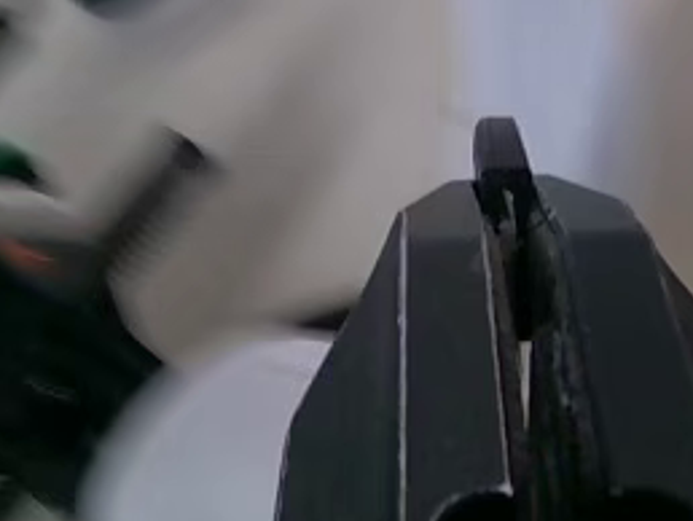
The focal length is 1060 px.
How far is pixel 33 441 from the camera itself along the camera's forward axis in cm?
24.2

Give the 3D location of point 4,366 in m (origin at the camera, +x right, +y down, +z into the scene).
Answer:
(-0.074, 0.022, 0.238)

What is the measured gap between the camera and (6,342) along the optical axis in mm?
237

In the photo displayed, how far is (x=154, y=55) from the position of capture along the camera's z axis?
37.2 centimetres

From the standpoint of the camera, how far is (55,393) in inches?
9.53

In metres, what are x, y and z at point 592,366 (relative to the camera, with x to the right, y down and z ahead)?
(0.016, 0.007, 0.070)

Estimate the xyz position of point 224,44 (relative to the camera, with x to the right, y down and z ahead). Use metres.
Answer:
(-0.041, -0.072, 0.348)

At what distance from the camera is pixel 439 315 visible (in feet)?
0.246

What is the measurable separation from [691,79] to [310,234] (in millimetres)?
108

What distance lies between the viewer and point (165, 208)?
0.853ft

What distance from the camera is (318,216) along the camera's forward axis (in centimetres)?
28.3

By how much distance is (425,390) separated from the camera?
0.070 m

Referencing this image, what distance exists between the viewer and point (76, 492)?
24.6cm

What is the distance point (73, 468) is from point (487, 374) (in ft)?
0.632
